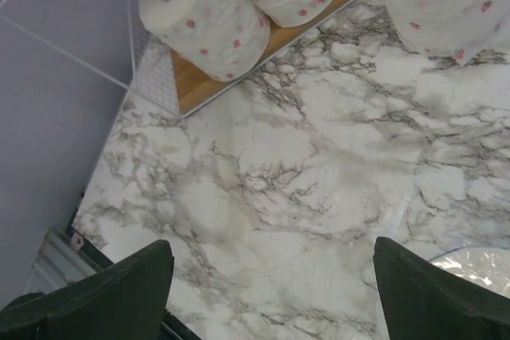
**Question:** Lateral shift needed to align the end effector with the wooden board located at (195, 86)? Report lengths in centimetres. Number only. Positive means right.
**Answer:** -11.7

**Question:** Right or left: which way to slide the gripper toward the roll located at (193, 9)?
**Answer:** left

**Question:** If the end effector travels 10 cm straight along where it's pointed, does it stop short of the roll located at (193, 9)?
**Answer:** yes

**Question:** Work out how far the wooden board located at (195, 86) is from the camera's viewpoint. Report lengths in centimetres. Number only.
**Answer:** 51.8

